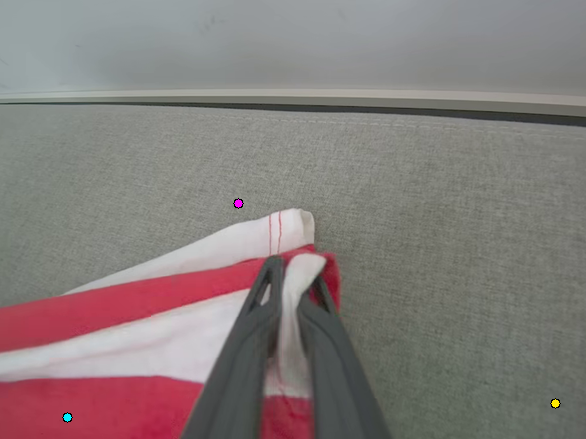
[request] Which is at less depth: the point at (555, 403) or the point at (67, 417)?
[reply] The point at (555, 403)
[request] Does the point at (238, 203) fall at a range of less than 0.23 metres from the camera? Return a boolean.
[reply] True
